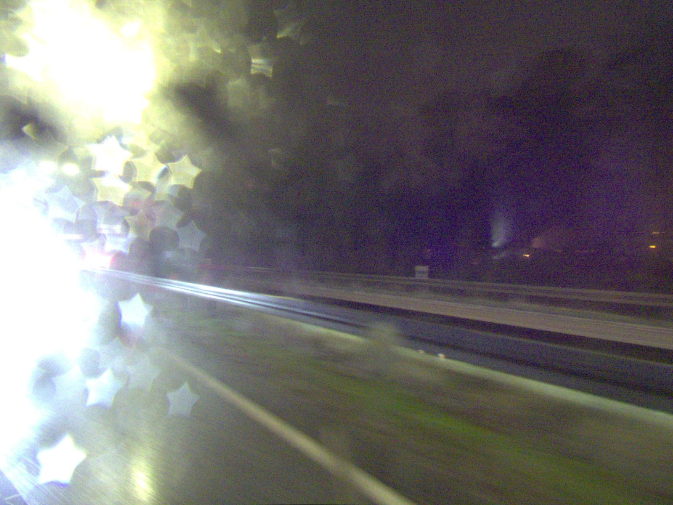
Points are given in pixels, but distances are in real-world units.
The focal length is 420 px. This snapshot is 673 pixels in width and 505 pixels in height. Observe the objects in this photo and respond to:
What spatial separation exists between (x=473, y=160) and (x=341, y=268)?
22798 millimetres

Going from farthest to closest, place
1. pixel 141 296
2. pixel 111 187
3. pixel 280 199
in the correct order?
pixel 280 199 → pixel 111 187 → pixel 141 296

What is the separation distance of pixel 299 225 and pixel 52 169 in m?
29.3

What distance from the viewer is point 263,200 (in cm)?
4464

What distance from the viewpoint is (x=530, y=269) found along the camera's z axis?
21375 millimetres

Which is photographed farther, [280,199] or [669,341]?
[280,199]

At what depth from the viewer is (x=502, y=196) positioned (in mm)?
26490

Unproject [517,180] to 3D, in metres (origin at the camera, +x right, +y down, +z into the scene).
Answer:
(10.94, -4.22, 26.16)

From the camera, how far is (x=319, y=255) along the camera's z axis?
1139 inches

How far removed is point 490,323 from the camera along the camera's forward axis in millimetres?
10048

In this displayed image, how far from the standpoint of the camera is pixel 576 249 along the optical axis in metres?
28.0

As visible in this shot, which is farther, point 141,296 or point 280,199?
point 280,199

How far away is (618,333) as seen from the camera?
9264 millimetres

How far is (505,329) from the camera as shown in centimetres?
936

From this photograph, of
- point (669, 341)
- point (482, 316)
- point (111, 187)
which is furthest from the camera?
point (111, 187)

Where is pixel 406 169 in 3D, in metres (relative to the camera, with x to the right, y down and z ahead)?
(9.38, -10.95, 57.75)

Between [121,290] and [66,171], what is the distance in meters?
36.5

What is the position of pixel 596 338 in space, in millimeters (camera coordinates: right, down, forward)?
(5073, 1644, 8568)

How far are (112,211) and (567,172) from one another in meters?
26.3

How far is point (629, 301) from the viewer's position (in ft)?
38.0

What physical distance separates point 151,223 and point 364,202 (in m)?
42.0

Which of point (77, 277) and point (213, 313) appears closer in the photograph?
point (213, 313)

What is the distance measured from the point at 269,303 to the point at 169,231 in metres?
50.1
